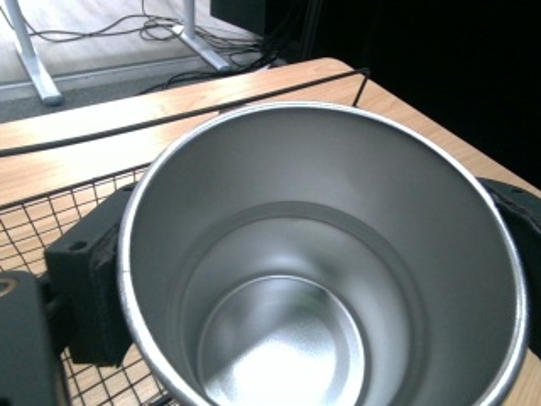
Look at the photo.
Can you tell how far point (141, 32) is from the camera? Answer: around 192.5cm
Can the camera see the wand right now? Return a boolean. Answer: false
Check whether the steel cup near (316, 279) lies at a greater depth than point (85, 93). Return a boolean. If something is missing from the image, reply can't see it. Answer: false
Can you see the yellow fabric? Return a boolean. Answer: false
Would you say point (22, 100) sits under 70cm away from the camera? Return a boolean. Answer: false
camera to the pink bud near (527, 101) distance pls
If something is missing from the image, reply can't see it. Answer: can't see it
